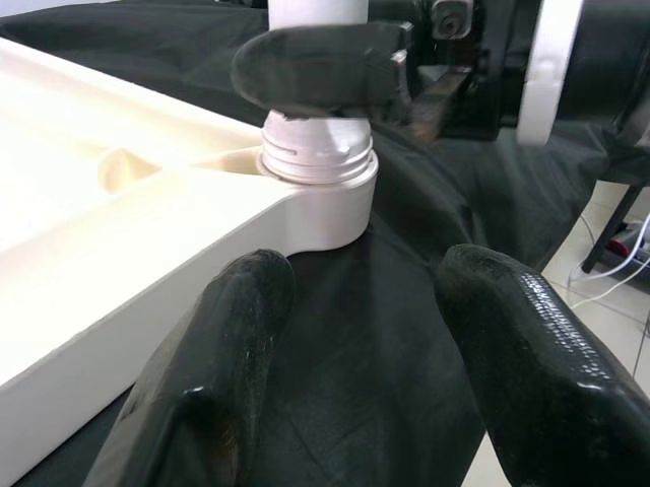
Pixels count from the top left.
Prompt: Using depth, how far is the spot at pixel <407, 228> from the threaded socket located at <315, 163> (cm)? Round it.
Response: Approximately 7 cm

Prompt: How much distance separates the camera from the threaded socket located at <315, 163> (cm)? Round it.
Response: Approximately 17 cm

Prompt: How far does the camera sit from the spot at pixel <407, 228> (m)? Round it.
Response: Approximately 0.22 m

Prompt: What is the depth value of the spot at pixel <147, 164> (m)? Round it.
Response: Approximately 0.20 m

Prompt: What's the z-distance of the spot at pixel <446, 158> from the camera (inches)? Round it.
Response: Approximately 10 in

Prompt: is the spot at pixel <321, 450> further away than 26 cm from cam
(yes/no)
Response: No

